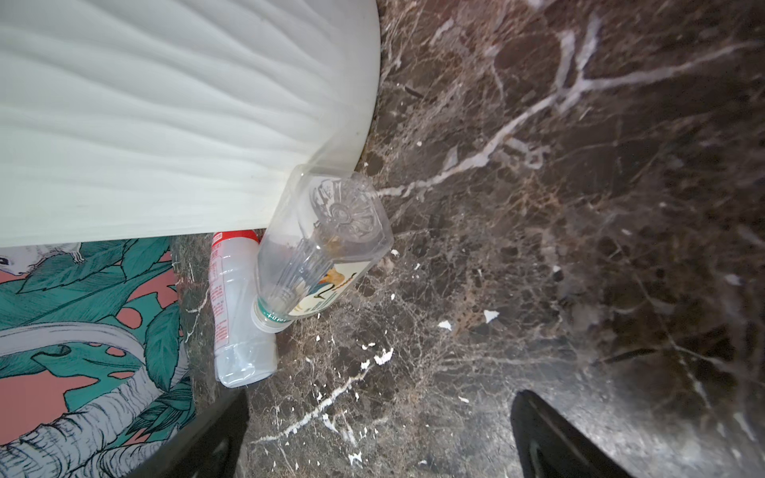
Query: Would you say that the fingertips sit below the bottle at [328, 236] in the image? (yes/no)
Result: Yes.
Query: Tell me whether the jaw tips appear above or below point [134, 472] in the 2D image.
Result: Above.
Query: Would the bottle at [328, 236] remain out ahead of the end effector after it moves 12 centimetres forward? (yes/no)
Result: No.
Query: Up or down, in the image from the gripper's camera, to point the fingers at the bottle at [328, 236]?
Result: Up.
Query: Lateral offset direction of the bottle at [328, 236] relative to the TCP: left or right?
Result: Left.
